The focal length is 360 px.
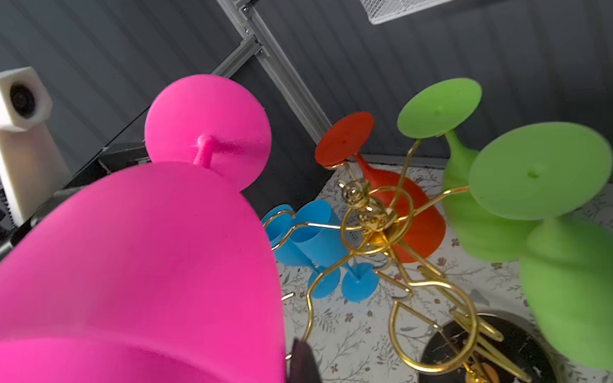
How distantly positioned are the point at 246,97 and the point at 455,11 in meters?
0.449

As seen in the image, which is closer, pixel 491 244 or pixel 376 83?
pixel 491 244

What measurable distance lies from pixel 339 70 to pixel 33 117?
0.648 m

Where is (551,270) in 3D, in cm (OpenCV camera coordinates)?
(17.0, 5.0, 26.6)

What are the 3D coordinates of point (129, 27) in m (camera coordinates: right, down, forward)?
(-0.355, -0.307, 0.672)

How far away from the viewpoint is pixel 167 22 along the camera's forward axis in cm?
71.4

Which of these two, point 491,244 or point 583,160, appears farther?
point 491,244

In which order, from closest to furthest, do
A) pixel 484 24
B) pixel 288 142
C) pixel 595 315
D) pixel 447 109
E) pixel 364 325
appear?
1. pixel 595 315
2. pixel 447 109
3. pixel 484 24
4. pixel 364 325
5. pixel 288 142

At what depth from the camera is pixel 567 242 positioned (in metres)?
0.255

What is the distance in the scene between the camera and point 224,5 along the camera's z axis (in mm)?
775

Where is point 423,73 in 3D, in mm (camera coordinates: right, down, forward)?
(207, -201, 639)

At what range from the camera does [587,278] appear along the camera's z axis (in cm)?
25.5

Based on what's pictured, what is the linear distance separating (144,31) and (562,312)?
766 millimetres

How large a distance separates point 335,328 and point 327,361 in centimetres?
5.3

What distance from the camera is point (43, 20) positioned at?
58.8 centimetres

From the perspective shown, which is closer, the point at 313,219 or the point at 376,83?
the point at 313,219

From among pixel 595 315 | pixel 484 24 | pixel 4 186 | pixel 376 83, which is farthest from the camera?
pixel 376 83

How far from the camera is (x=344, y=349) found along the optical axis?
602mm

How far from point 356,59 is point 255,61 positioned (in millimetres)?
264

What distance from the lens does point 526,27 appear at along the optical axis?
474 millimetres

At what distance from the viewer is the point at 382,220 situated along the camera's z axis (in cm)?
29.8

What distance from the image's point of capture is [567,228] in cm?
25.4

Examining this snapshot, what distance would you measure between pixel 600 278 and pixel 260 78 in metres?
0.751
